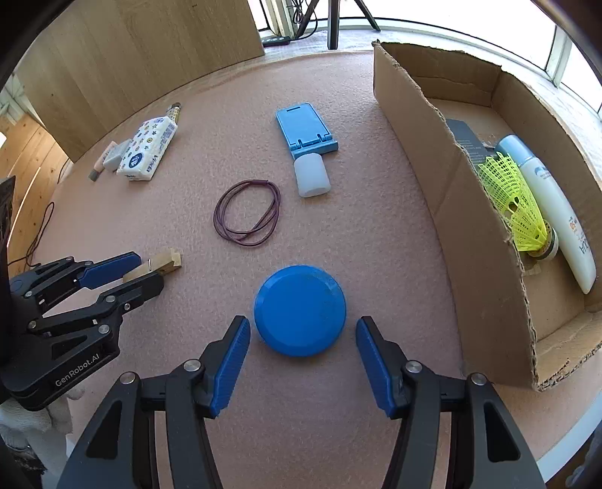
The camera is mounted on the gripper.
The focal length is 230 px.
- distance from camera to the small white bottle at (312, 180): 14.9 cm.
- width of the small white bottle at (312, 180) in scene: 2.1 cm.
